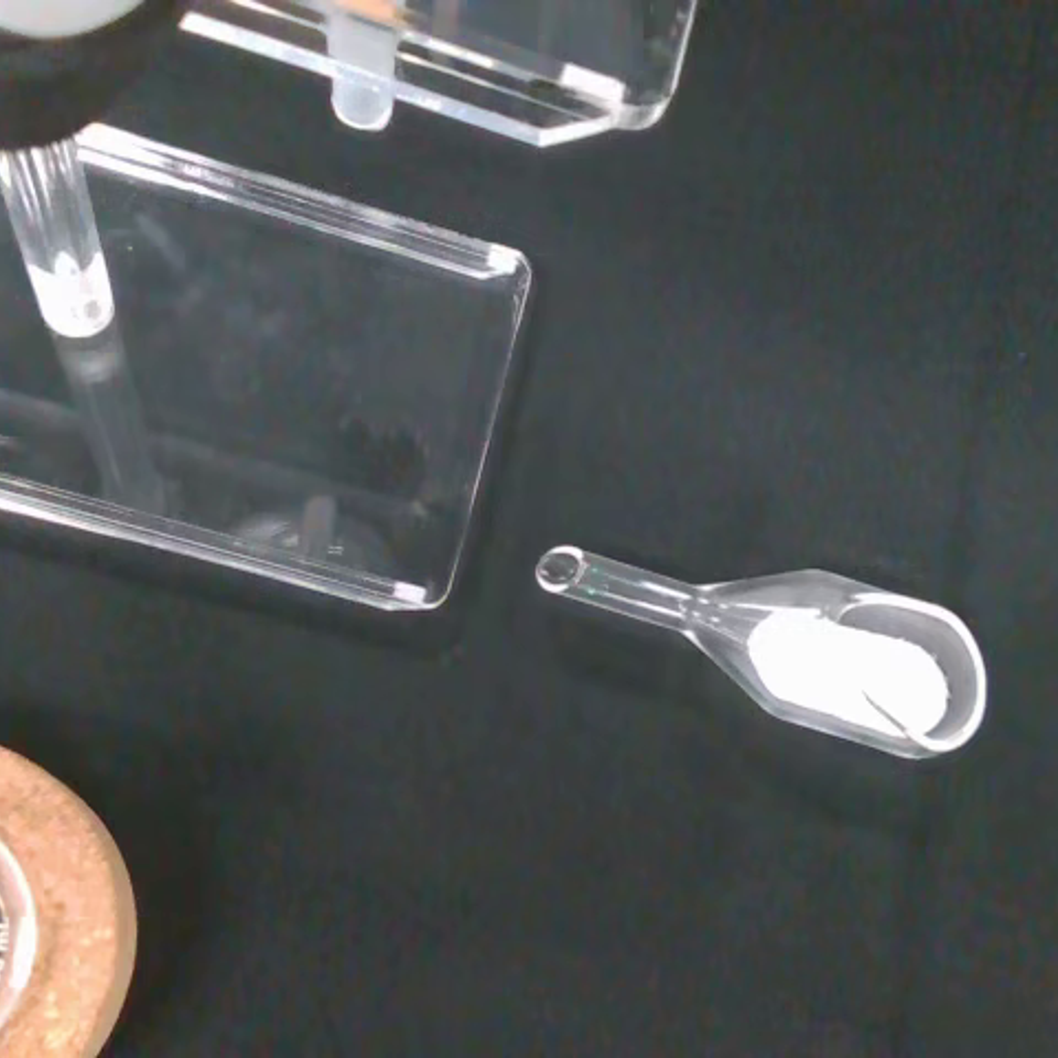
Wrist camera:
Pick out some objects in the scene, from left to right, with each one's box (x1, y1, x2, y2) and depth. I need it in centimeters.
1. clear plastic tray: [183, 0, 697, 148]; 14.5 cm
2. glass weighing funnel: [536, 547, 985, 758]; 31.1 cm
3. white powder: [747, 613, 950, 736]; 31.1 cm

